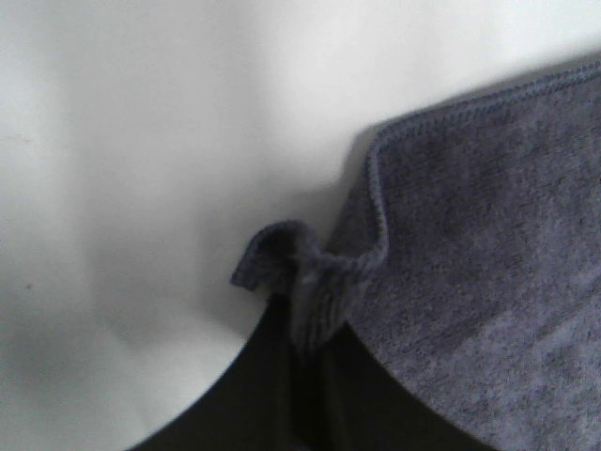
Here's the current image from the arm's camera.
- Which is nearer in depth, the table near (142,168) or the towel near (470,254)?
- The table.
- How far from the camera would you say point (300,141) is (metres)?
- Approximately 0.111 metres.
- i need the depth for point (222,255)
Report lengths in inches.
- Approximately 4.4 inches.
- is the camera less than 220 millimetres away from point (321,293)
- Yes.
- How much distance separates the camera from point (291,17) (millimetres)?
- Approximately 102 millimetres.
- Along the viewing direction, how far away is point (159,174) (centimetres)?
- Approximately 10.2 centimetres.
